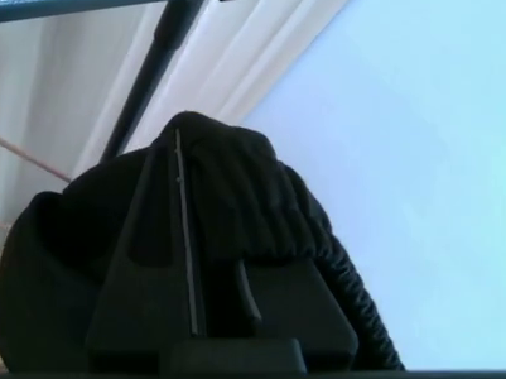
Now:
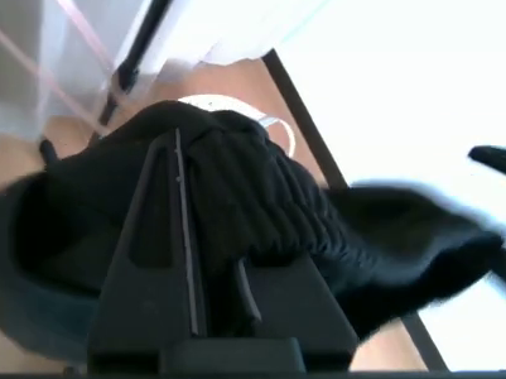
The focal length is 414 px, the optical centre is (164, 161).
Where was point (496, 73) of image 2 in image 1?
[421, 154]
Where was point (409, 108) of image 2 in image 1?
[353, 190]
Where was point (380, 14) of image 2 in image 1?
[311, 109]
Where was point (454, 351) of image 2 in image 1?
out of view
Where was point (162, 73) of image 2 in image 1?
hidden
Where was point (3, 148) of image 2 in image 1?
out of view
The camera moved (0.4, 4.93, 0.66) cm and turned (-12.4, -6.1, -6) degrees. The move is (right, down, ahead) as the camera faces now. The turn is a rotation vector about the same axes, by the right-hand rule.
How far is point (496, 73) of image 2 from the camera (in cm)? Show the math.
In image 1: (421, 154)
Lens distortion: too large to triangulate
Depth ≈ 104.8 cm
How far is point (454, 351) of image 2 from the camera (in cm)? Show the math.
In image 1: out of view, so can't triangulate
Depth ≈ 142.5 cm
